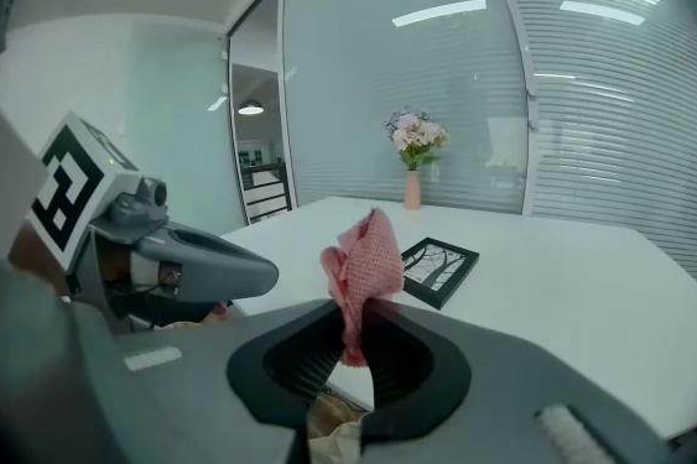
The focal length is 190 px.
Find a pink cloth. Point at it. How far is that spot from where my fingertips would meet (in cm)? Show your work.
Where the fingertips would meet: at (341, 294), depth ≈ 10.7 cm
Pink cloth: at (367, 269), depth ≈ 10.2 cm
Forward = object depth - fingertip depth = 10.2 - 10.7 = -0.5 cm
Right of the fingertips ≈ 1.5 cm
Down from the fingertips ≈ -1.8 cm
Distance = √(forward² + right² + down²) = √((-0.5)² + 1.5² + (-1.8)²) = 2.4 cm
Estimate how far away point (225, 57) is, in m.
1.287
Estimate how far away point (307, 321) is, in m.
0.074
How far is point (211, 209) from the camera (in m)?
1.400
